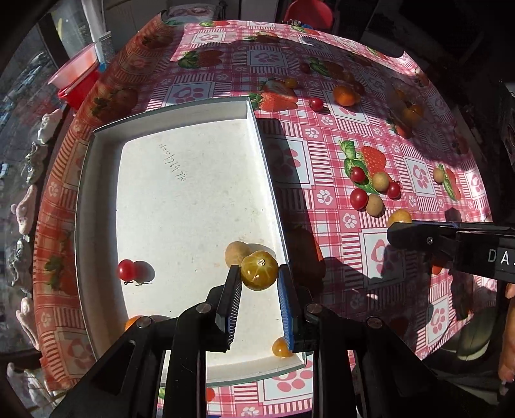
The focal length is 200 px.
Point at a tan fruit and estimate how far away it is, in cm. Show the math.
Pixel: (237, 250)
Edge pixels: (226, 264), (245, 243)
Apparent size = √((245 − 226)² + (264 − 243)²) = 28 px
True size ≈ 2.4 cm
Distance from the camera = focal length × true size ÷ apparent size = 200 × 2.4 ÷ 28 = 17.1 cm
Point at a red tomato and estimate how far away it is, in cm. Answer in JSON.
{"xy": [358, 195], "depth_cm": 20.4}
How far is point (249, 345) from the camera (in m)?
0.166
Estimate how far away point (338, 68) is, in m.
0.304
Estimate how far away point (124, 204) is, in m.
0.184
